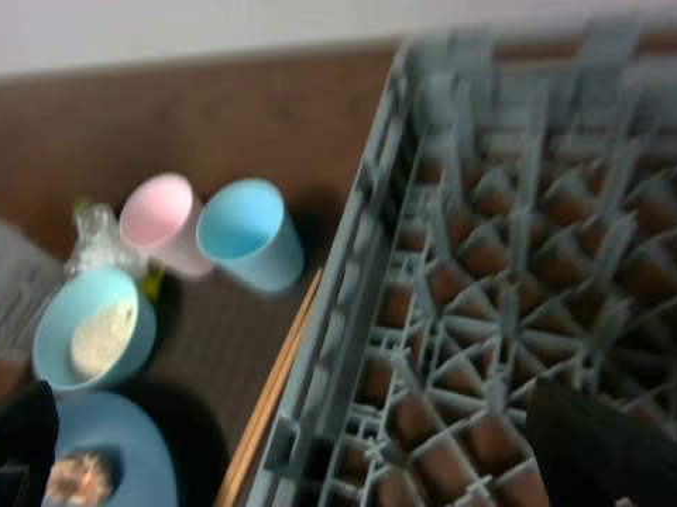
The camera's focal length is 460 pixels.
The point at 208,416 closer than the point at 198,31?
=> Yes.
Range to the point at 642,244? Don't use digits.
=> Thirty-four centimetres.
The point at 127,175 and the point at 600,376: which is further from the camera?
=> The point at 127,175.
